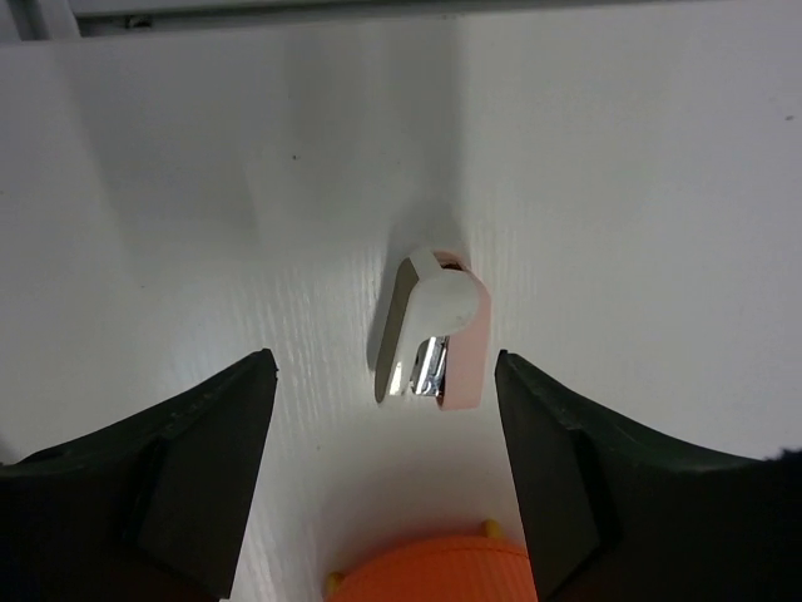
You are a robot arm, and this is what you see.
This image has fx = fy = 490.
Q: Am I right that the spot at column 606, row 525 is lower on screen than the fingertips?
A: yes
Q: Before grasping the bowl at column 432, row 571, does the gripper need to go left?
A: no
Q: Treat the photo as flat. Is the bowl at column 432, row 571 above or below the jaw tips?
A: below
